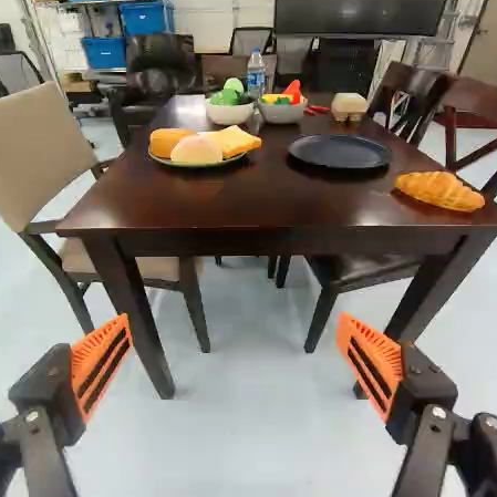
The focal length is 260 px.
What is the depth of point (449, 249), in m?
0.465
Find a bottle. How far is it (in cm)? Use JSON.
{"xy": [256, 73], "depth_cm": 89.6}
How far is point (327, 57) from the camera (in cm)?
288.9
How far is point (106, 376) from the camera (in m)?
0.148
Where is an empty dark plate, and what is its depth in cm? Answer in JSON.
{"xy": [339, 154], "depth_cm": 67.4}
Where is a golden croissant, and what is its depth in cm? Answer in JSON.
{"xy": [441, 192], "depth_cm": 45.7}
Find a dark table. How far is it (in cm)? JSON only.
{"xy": [280, 213], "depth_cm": 46.4}
